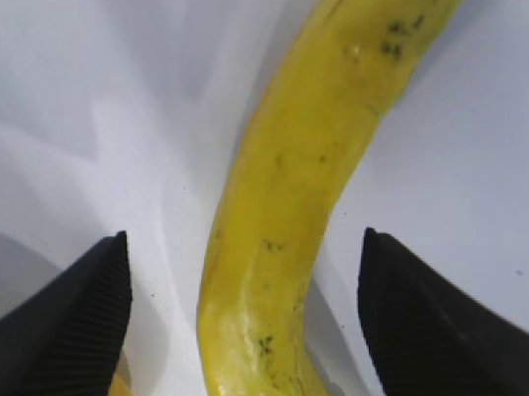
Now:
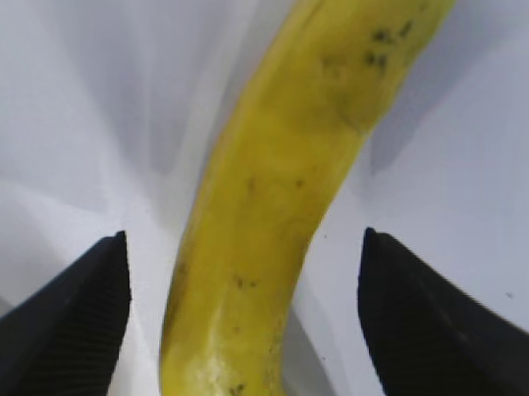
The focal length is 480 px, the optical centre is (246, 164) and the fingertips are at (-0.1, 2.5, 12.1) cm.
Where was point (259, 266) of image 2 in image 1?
[286, 231]
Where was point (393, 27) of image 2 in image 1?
[407, 20]
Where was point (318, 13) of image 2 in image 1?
[341, 6]
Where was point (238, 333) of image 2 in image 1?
[267, 290]
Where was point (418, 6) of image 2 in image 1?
[429, 1]
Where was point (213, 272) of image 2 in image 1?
[245, 236]
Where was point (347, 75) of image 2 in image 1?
[366, 62]
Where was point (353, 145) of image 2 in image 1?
[370, 126]
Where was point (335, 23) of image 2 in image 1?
[355, 15]
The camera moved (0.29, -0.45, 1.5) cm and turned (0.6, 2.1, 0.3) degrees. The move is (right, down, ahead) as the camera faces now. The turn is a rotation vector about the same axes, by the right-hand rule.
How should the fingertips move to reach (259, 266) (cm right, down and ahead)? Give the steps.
In image 1: (286, 231)
Lens distortion: small
Corrected for the turn = (286, 231) rotated by (-0.6, -2.1, -0.3) degrees = (269, 236)
Shift in y = 236 - 266 = -30 px
Pixels from centre = 236 - 164 = 72 px
Depth = (focal length * move down - pixels from centre * move ahead) / shift = (480 * (-0.45) - 72 * 1.5) / (-30) = (-216 - 108) / (-30) = -324 / (-30) = 10.8 cm
Right of the camera = (x - centre x) * depth / focal length = (259 - 246) * 10.8 / 480 = 0.3 cm
Down from the camera = (y - centre y) * depth / focal length = (266 - 164) * 10.8 / 480 = 2.3 cm
From the fingertips = (right, down, depth) - fingertips = (0.3, 2.3, 10.8) - (-0.1, 2.5, 12.1) = (0.4, -0.2, -1.3) cm
Is that point where the fingertips would close? yes
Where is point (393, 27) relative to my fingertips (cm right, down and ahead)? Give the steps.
In image 1: (407, 20)
Lens distortion: small
Corrected for the turn = (407, 20) rotated by (-0.6, -2.1, -0.3) degrees = (386, 26)
Shift in x = 386 - 393 = -7 px, too small to triangulate
Depth ≈ 10.4 cm
Right of the camera = (x - centre x) * depth / focal length = (393 - 246) * 10.4 / 480 = 3.2 cm
Down from the camera = (y - centre y) * depth / focal length = (27 - 164) * 10.4 / 480 = -3.0 cm
From the fingertips = (right, down, depth) - fingertips = (3.2, -3.0, 10.4) - (-0.1, 2.5, 12.1) = (3.3, -5.5, -1.7) cm
Is that point where the fingertips would close? no
